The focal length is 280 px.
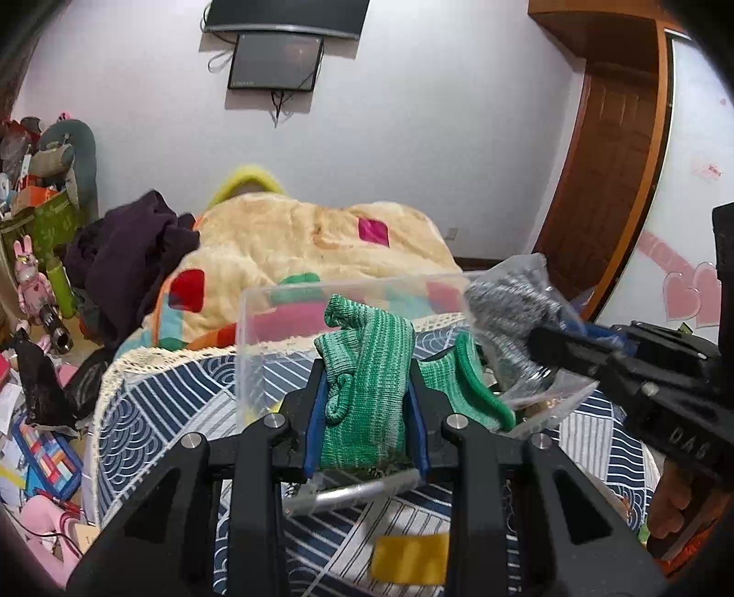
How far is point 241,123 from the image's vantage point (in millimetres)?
1037

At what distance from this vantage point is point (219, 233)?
0.568 metres

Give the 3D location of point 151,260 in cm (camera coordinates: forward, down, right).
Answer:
(42.7, -7.3, -42.1)

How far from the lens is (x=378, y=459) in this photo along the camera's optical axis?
0.090m

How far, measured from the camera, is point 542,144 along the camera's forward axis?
5.205 feet

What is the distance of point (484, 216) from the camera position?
1830 millimetres

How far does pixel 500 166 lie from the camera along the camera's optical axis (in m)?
1.617

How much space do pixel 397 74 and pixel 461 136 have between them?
1.780 feet

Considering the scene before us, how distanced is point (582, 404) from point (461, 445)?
270mm

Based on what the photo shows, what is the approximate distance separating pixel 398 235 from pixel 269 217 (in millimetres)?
329

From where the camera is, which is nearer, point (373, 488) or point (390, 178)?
point (373, 488)

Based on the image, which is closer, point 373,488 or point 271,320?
point 373,488

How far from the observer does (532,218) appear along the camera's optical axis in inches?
78.63

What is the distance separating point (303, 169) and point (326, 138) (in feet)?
0.635

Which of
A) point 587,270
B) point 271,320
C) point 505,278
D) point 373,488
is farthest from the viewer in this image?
point 587,270

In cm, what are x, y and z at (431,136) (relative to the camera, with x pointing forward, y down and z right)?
(137.0, -90.1, 35.4)

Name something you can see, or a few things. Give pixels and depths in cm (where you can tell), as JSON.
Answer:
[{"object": "green knitted cloth", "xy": [367, 367], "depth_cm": 9.8}, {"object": "yellow sponge", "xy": [408, 557]}, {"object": "clear plastic box", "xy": [257, 331]}, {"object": "beige blanket", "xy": [298, 239], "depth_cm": 60.9}]

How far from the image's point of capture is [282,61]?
861 millimetres
